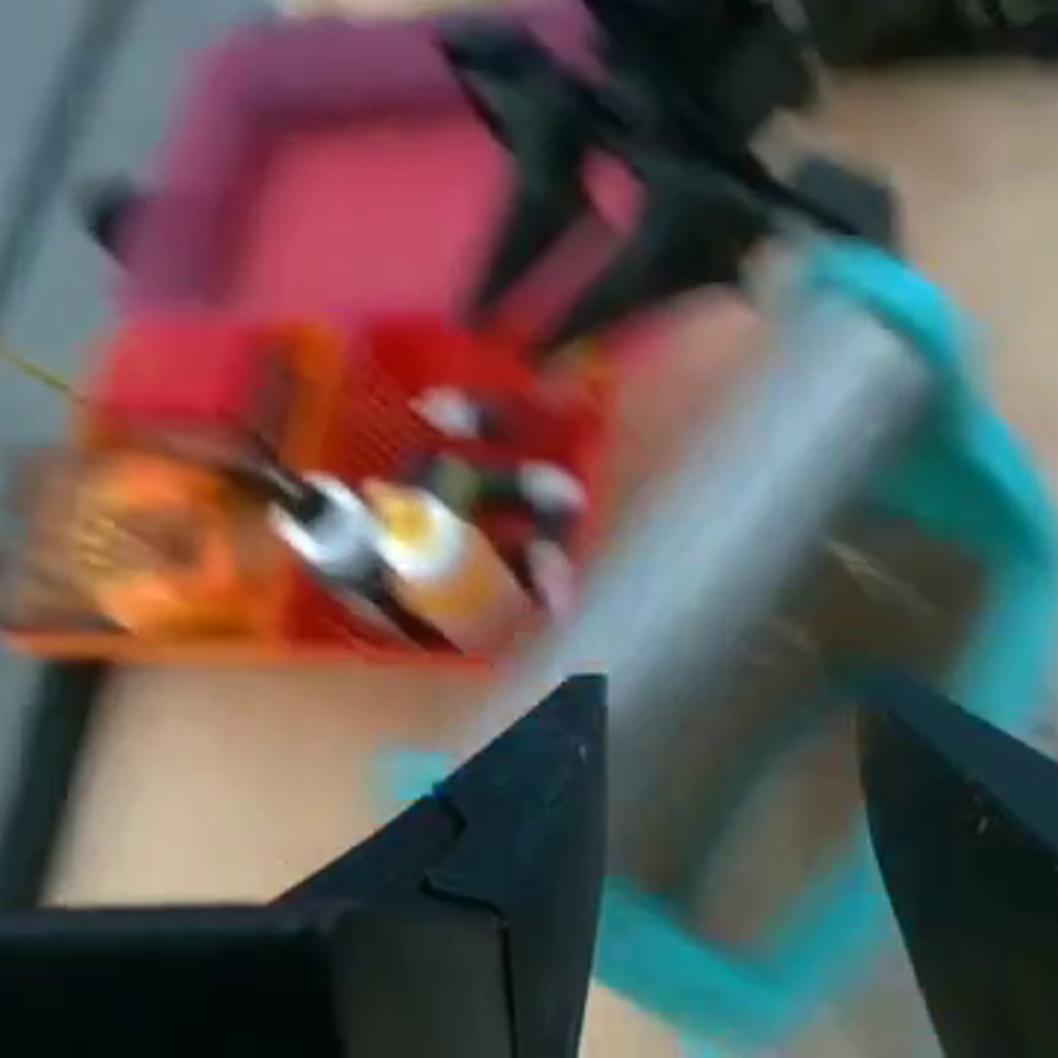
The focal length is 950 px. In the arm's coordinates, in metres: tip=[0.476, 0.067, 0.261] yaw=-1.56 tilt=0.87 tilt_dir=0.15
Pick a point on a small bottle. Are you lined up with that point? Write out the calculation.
Small bottle: at (451, 583)
Spot straight below the gripper: (790, 946)
Offset right in the picture ≈ -0.102 m
Offset up in the picture ≈ 0.104 m
Picture right, in the arm's axes = (cos(yaw), sin(yaw)) = (cos(-1.56), sin(-1.56)) = (0.011, -1.000)
Picture up, in the arm's axes = (-sin(yaw), cos(yaw)) = (1.000, 0.011)
Move = offset right × picture right + offset up × picture up = -0.102 × (0.011, -1.000) + 0.104 × (1.000, 0.011) = (0.103, 0.103) m
New position = tip + move = (0.476, 0.067) + (0.103, 0.103) = (0.579, 0.170) m
Distance to move = √(0.103² + 0.103²) = 0.146 m
Lined up (within 0.02 m)? 0.146 ≥ 0.02, so no
